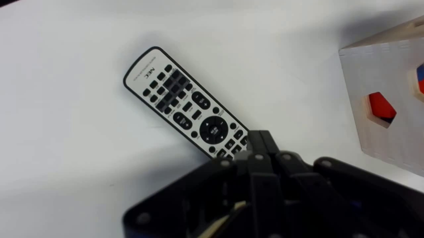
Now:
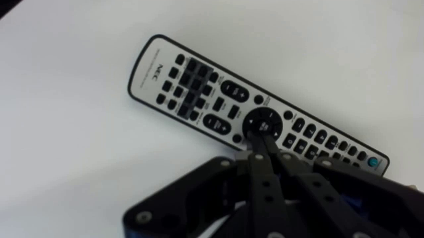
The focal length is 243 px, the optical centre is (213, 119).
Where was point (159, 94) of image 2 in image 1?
[146, 89]
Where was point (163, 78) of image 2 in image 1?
[152, 78]
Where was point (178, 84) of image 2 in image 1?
[162, 85]
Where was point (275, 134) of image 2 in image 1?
[221, 137]
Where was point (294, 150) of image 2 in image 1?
[232, 151]
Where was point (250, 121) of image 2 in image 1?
[206, 124]
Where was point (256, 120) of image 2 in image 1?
[210, 124]
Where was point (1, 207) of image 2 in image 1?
out of view
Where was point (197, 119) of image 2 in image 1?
[169, 114]
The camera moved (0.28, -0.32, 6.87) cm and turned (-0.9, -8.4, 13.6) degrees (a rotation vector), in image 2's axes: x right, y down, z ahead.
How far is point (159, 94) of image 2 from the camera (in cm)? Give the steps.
Same point in image 1: (146, 89)
Lens distortion: small
Corrected for the turn = (146, 89) rotated by (0.9, 8.4, -13.6) degrees = (177, 98)
Parallax in x = 177 - 159 = 18 px
Pixels from centre = 177 - 213 = -36 px
Depth = (focal length · move right - pixels from centre · move ahead) / parallax = (243 · 0.28 - (-36) · 6.87) / 18 = (68.04 - (-247.32)) / 18 = 315.36 / 18 = 17.5 cm
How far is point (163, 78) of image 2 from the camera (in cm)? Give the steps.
Same point in image 1: (152, 78)
Lens distortion: small
Corrected for the turn = (152, 78) rotated by (0.9, 8.4, -13.6) degrees = (180, 86)
Parallax in x = 180 - 163 = 17 px
Pixels from centre = 180 - 213 = -33 px
Depth = (focal length · move right - pixels from centre · move ahead) / parallax = (243 · 0.28 - (-33) · 6.87) / 17 = (68.04 - (-226.71)) / 17 = 294.75 / 17 = 17.3 cm
